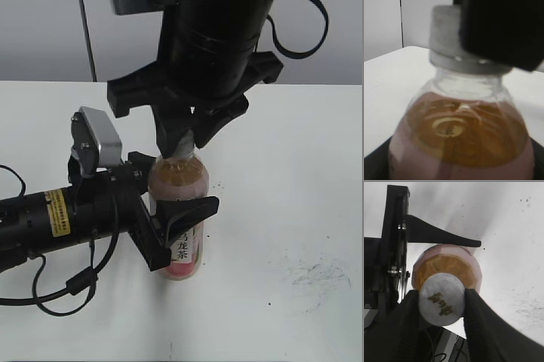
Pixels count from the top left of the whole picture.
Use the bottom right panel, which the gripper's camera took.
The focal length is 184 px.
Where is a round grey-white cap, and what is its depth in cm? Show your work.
Location: (442, 299)
Edges: (441, 272), (441, 326)
Size in pixels = 326 − 272 = 54 px
Actual size ≈ 3.2 cm
Depth = focal length × actual size ÷ size in pixels = 184 × 3.2 ÷ 54 = 10.9 cm
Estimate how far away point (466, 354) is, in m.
1.073
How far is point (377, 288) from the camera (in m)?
0.138
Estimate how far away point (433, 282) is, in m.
0.108
